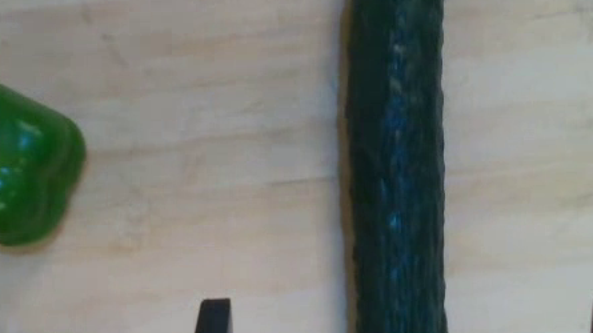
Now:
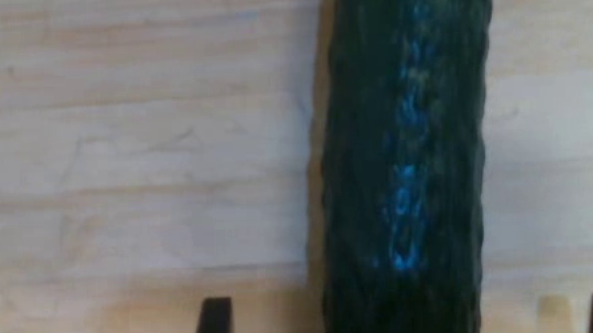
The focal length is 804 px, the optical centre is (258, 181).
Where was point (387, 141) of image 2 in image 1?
[382, 88]
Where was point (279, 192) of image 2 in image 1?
[319, 135]
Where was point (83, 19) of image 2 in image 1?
[192, 36]
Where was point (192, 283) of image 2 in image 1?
[266, 192]
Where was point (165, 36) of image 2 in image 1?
[244, 44]
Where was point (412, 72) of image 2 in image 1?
[396, 48]
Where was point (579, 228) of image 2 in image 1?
[508, 148]
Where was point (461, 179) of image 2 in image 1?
[427, 108]
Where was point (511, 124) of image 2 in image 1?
[463, 87]
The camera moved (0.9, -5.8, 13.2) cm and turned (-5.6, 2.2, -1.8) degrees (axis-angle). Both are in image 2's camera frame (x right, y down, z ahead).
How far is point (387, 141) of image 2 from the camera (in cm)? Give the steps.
Match in image 1: (382, 88)
Lens distortion: small
With the camera's turn undone = (382, 88) rotated by (5.6, -2.2, 1.8) degrees = (356, 11)
Shift in y = 11 - 141 = -130 px
Pixels from centre = 11 - 181 = -170 px
Depth = (focal length × move down - pixels from centre × move ahead) / shift = (804 × (-5.8) - (-170) × 13.2) / (-130) = (-4663.2 - (-2244)) / (-130) = -2419.2 / (-130) = 18.6 cm
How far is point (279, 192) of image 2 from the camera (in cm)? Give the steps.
Match in image 1: (319, 135)
Lens distortion: small
With the camera's turn undone = (319, 135) rotated by (5.6, -2.2, 1.8) degrees = (291, 57)
Shift in y = 57 - 192 = -135 px
Pixels from centre = 57 - 181 = -124 px
Depth = (focal length × move down - pixels from centre × move ahead) / shift = (804 × (-5.8) - (-124) × 13.2) / (-135) = (-4663.2 - (-1636.8)) / (-135) = -3026.4 / (-135) = 22.4 cm
